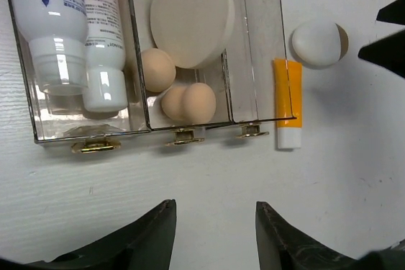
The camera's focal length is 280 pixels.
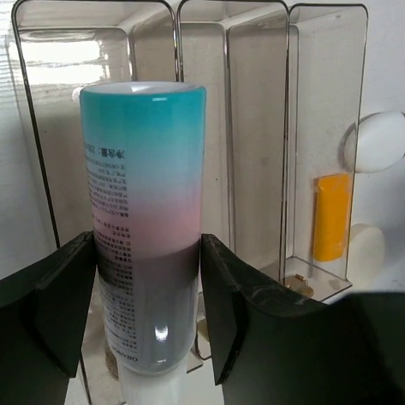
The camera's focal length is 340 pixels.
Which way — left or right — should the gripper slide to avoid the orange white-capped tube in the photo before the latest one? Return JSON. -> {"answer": "left"}
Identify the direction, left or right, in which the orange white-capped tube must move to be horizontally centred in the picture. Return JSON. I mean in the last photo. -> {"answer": "left"}
